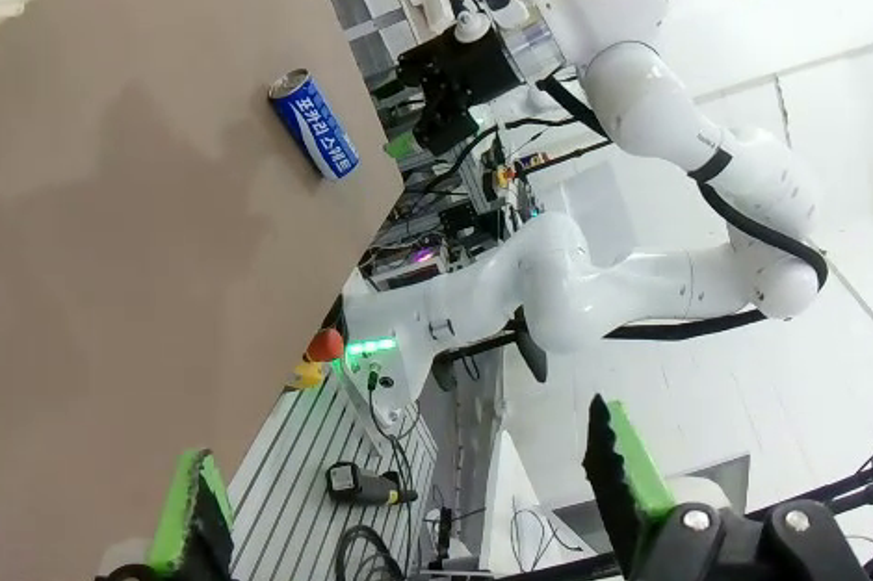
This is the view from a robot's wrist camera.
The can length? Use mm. 142
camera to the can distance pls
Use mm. 748
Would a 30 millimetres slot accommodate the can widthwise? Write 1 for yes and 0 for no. 0
